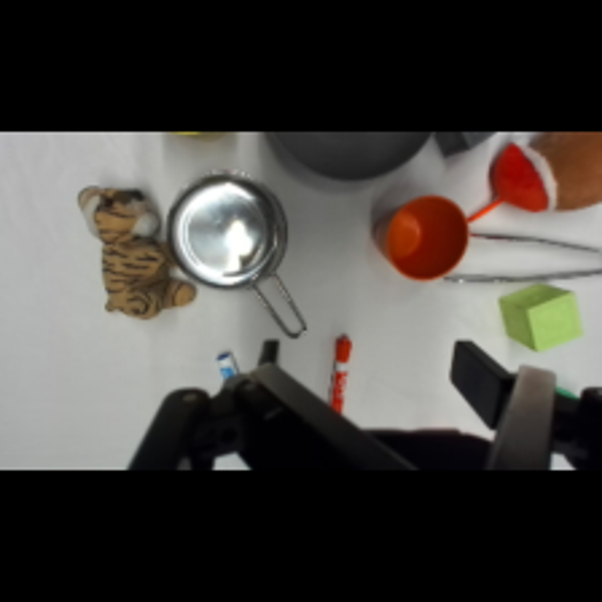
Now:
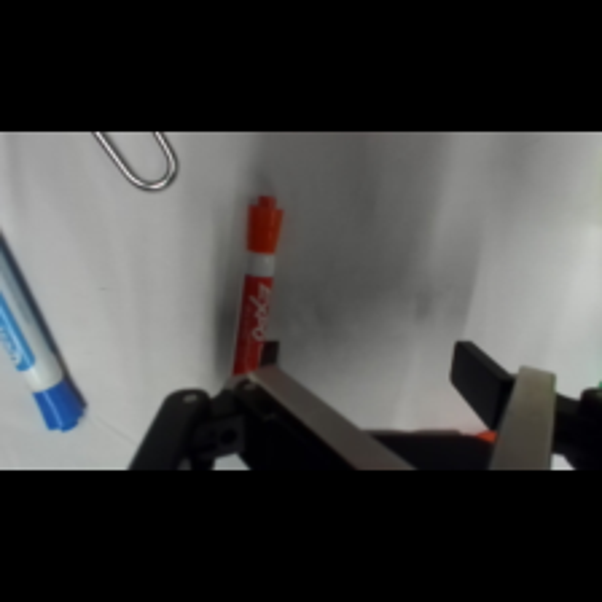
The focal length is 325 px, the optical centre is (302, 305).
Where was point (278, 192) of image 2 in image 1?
[344, 332]
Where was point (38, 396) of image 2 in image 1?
hidden
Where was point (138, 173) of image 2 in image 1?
[288, 330]
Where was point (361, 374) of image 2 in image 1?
[385, 408]
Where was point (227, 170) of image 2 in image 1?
[323, 326]
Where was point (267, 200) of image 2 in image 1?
[340, 337]
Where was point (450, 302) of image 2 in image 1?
[426, 372]
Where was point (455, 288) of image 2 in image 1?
[428, 366]
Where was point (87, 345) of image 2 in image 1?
hidden
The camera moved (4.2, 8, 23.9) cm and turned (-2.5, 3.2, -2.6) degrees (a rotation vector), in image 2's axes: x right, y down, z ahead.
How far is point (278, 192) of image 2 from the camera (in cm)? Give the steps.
Match in image 1: (344, 332)
Lens distortion: small
With the camera's turn undone = (344, 332) rotated by (2.5, -3.2, 2.6) degrees = (325, 319)
Parallax in y = 319 - 192 = 127 px
Pixels from centre = 319 - 305 = 14 px
Depth = (focal length * move down - pixels from centre * move ahead) / parallax = (325 * 8 - 14 * 23.9) / 127 = (2600 - 334.6) / 127 = 2265.4 / 127 = 17.8 cm
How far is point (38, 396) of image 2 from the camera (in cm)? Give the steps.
Match in image 1: hidden, so can't triangulate
Depth by eye ~ 18.5 cm
